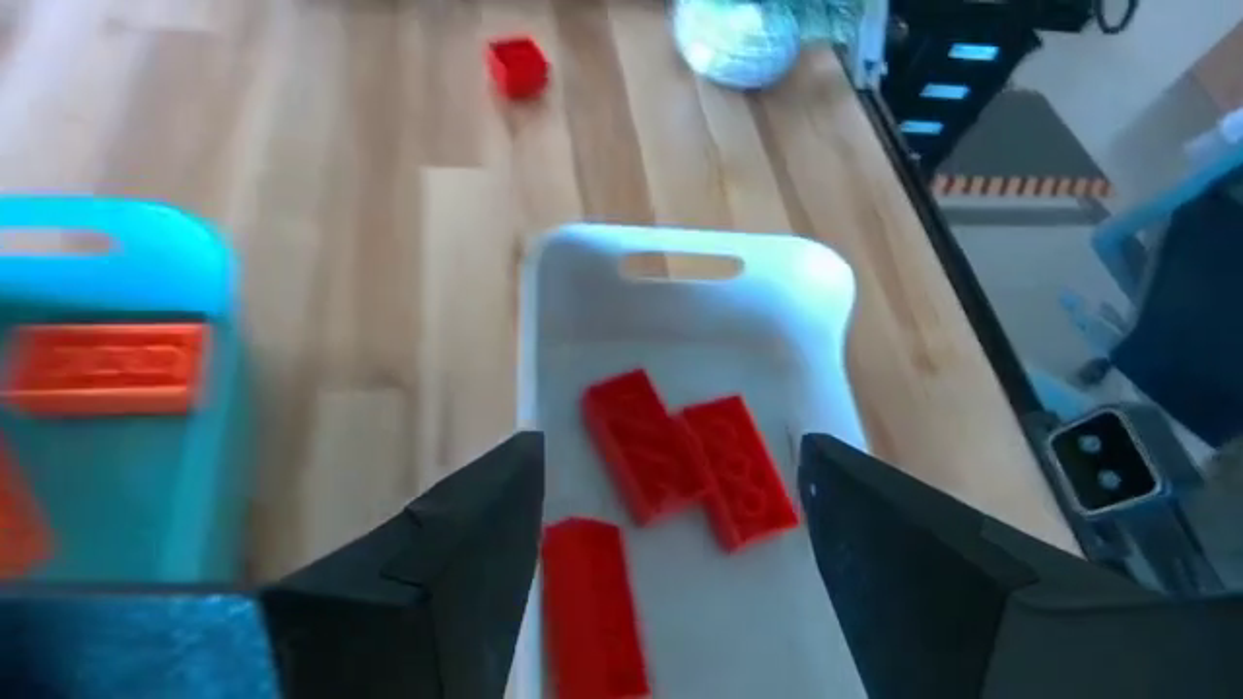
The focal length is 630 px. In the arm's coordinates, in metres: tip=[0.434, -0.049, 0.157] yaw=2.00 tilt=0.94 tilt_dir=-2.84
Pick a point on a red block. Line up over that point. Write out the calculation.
Red block: at (589, 602)
Spot straight below the gripper: (591, 620)
Error right in the picture ≈ -0.002 m
Error up in the picture ≈ 0.006 m
Picture right, in the arm's axes = (cos(yaw), sin(yaw)) = (cos(2.00), sin(2.00)) = (-0.416, 0.909)
Picture up, in the arm's axes = (-sin(yaw), cos(yaw)) = (-0.909, -0.416)
Move = error right * picture right + error up * picture up = -0.002 * (-0.416, 0.909) + 0.006 * (-0.909, -0.416) = (-0.005, -0.004) m
Target = tip + move = (0.434, -0.049) + (-0.005, -0.004) = (0.429, -0.053) m
Distance to move = sqrt((-0.005)^2 + (-0.004)^2) = 0.006 m
Lined up before moving (within 0.02 m)? 0.006 < 0.02, so yes
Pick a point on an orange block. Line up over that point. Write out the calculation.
Orange block: at (88, 369)
Spot straight below the gripper: (591, 620)
Error right in the picture ≈ -0.201 m
Error up in the picture ≈ 0.085 m
Picture right, in the arm's axes = (cos(yaw), sin(yaw)) = (cos(2.00), sin(2.00)) = (-0.416, 0.909)
Picture up, in the arm's axes = (-sin(yaw), cos(yaw)) = (-0.909, -0.416)
Move = error right * picture right + error up * picture up = -0.201 * (-0.416, 0.909) + 0.085 * (-0.909, -0.416) = (0.006, -0.218) m
Target = tip + move = (0.434, -0.049) + (0.006, -0.218) = (0.440, -0.267) m
Distance to move = sqrt(0.006^2 + (-0.218)^2) = 0.218 m
Lined up before moving (within 0.02 m)? 0.218 >= 0.02, so no
